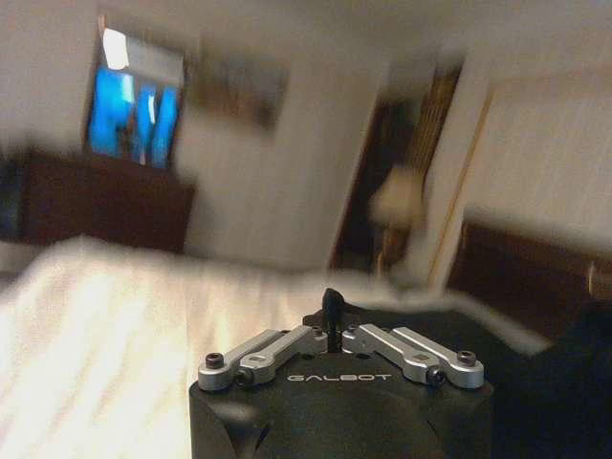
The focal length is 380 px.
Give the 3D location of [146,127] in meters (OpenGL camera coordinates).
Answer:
(-1.360, 0.893, -3.170)

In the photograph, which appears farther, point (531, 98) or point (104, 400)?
point (531, 98)

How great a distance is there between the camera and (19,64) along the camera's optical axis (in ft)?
9.034

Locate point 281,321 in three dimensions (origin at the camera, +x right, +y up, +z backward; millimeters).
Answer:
(-79, -264, -1125)

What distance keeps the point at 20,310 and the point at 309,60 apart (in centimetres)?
329.6

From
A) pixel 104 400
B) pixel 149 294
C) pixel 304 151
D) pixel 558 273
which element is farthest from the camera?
pixel 304 151

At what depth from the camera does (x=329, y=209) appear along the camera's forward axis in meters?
4.047

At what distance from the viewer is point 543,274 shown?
70.88 inches

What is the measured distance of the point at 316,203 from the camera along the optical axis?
398.0 cm

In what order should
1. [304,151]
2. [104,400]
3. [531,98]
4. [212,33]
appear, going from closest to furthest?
[104,400] → [531,98] → [212,33] → [304,151]

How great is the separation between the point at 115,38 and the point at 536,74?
9.827 ft

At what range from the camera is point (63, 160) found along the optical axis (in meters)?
2.659

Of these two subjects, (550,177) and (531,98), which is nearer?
(550,177)

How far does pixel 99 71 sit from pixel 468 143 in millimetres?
2829

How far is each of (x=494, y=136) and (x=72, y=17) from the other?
314.2 centimetres

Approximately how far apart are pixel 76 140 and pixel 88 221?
695mm

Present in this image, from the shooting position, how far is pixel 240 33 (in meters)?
3.236

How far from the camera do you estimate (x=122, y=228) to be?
9.614ft

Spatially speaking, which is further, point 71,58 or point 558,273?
point 71,58

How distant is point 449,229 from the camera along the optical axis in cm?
259.5

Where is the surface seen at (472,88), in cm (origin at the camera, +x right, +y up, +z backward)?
(117.0, 102.9, -266.3)

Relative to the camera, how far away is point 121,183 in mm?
2854

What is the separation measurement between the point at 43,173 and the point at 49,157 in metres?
0.123
